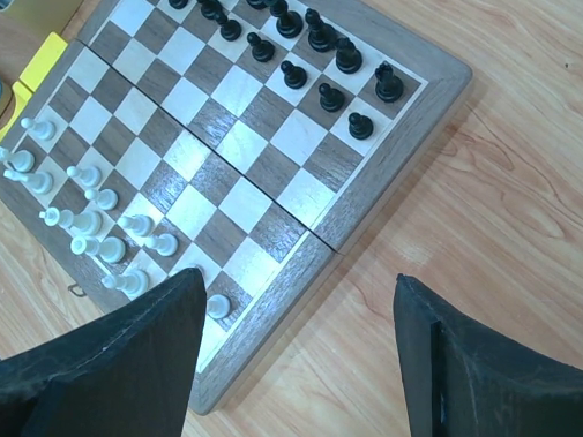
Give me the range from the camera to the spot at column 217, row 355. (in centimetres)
33.1 centimetres.
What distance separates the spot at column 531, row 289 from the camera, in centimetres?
29.6 centimetres.
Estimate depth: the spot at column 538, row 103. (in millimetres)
311 millimetres.
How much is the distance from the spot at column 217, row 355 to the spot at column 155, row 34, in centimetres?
24.9 centimetres.
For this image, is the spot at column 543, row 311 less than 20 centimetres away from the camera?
No.
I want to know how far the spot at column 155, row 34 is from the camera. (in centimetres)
39.1 centimetres.
